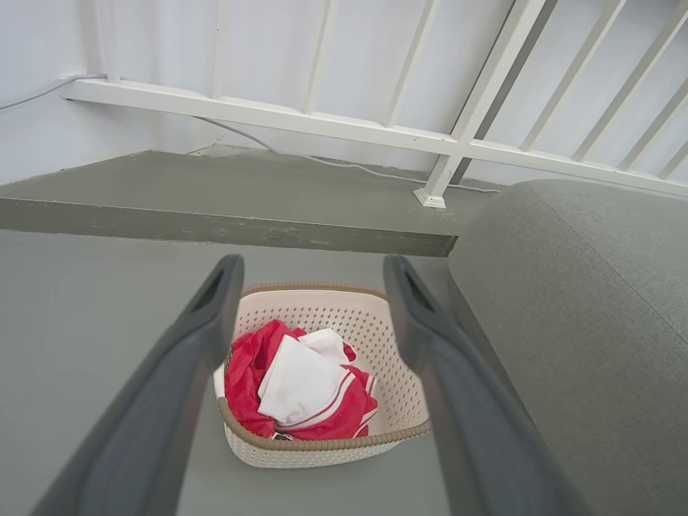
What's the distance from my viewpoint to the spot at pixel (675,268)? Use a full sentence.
In this image, the depth of the spot at pixel (675,268) is roughly 18.3 inches.
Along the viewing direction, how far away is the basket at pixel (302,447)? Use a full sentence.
The estimated depth of the basket at pixel (302,447) from the camera is 14.2 inches.
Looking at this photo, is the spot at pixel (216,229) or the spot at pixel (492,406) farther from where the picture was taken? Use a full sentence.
Of the pair the spot at pixel (216,229) and the spot at pixel (492,406), the one farther out is the spot at pixel (216,229).
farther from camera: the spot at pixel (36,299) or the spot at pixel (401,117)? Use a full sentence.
Comparing the spot at pixel (36,299) with the spot at pixel (401,117), the object at greater depth is the spot at pixel (401,117).
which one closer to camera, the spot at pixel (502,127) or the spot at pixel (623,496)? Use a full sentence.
Measured from the camera, the closer of the spot at pixel (502,127) and the spot at pixel (623,496) is the spot at pixel (623,496).
